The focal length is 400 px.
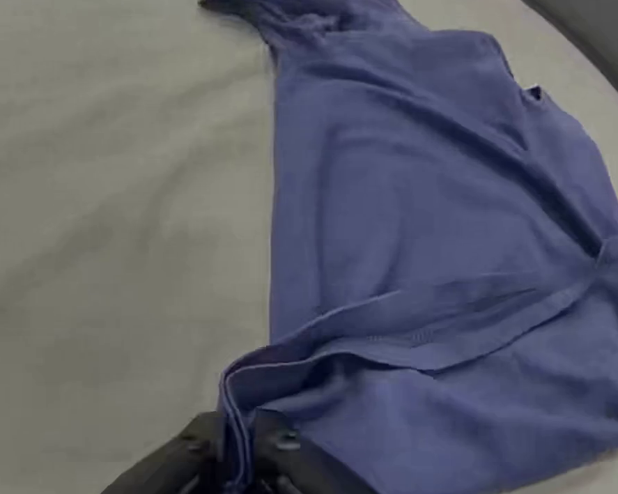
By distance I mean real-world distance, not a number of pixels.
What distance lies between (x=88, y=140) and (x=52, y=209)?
0.051 meters

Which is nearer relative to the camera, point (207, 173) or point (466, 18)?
point (207, 173)

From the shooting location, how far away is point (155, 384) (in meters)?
0.138

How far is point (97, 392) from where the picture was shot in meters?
0.128

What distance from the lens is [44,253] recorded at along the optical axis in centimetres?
14.5

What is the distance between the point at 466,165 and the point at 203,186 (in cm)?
18.6

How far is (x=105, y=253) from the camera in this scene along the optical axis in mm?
156

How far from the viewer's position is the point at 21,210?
152 millimetres

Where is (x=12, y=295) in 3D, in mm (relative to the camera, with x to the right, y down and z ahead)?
(-120, 21, 131)

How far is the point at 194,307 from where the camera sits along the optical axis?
6.18 inches

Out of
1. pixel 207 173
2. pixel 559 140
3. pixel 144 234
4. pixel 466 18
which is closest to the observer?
pixel 144 234

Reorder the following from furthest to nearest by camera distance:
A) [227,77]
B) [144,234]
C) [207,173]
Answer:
[227,77] → [207,173] → [144,234]

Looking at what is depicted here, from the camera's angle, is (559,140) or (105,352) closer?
(105,352)

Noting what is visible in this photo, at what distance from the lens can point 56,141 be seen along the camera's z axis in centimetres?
18.0

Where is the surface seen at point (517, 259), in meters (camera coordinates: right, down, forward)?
(0.134, 0.008, 0.235)

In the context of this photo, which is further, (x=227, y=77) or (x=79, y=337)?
(x=227, y=77)

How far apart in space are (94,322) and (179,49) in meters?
0.219

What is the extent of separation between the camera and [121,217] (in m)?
0.169

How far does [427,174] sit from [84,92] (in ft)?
0.742

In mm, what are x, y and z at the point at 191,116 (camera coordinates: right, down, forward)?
(-69, -79, 223)

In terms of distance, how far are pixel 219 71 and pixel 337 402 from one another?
0.745 ft

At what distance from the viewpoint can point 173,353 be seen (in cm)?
14.6

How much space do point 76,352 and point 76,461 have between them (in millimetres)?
43
